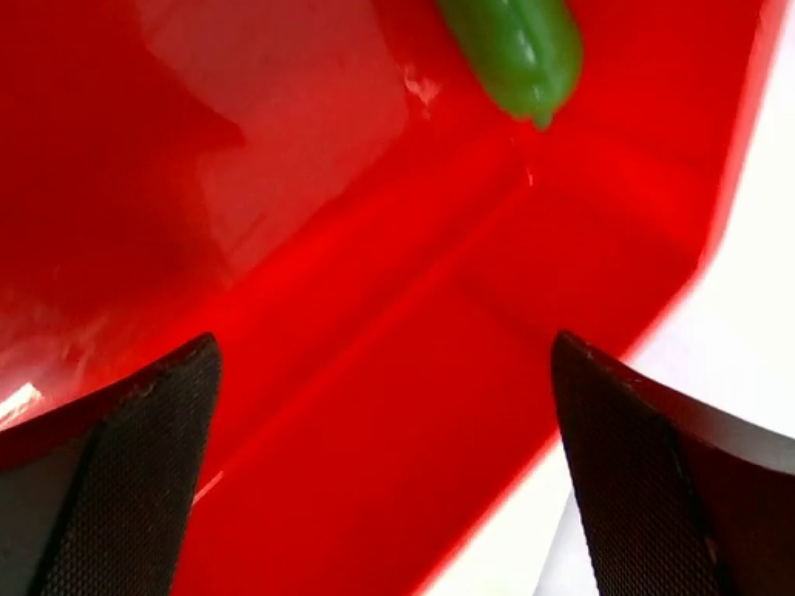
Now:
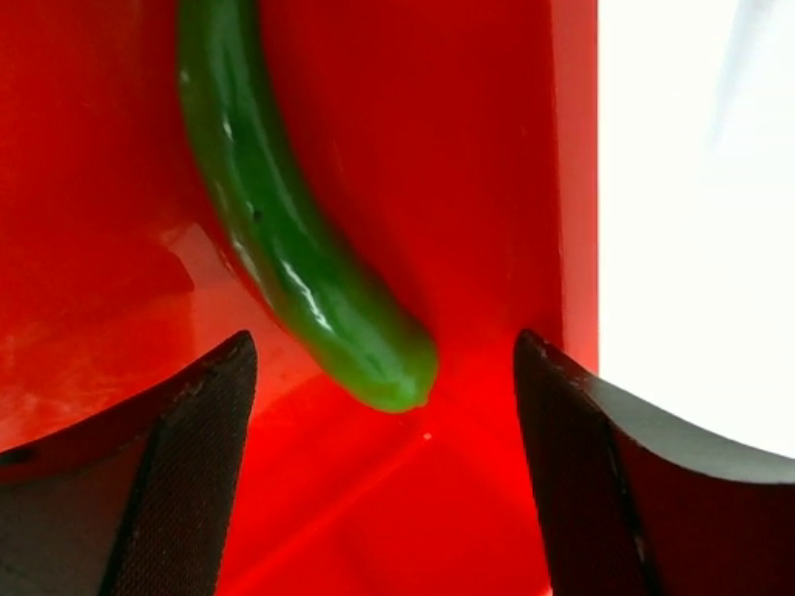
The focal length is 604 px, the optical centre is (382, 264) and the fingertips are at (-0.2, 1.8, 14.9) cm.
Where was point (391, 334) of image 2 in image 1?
[550, 14]
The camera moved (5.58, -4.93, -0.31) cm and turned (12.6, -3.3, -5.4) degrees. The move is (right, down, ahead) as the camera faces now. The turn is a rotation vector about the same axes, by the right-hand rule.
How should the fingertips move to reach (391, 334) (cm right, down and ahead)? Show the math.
Same point in image 1: (550, 14)
Lens distortion: small
Corrected for the turn = (550, 14) rotated by (-12.6, 3.3, 5.4) degrees = (593, 173)
Shift in x = 593 - 391 = 202 px
Pixels from centre = 593 - 382 = 211 px
Depth = (focal length * move right - pixels from centre * move ahead) / shift = (604 * 5.58 - 211 * (-0.31)) / 202 = (3370.32 - (-65.41)) / 202 = 3435.73 / 202 = 17.0 cm
Right of the camera = (x - centre x) * depth / focal length = (391 - 382) * 17.0 / 604 = 0.3 cm
Down from the camera = (y - centre y) * depth / focal length = (334 - 264) * 17.0 / 604 = 2.0 cm
Offset = (right, down, depth) - fingertips = (0.3, 2.0, 17.0) - (-0.2, 1.8, 14.9) = (0.5, 0.2, 2.1) cm
Between the fingers? maybe
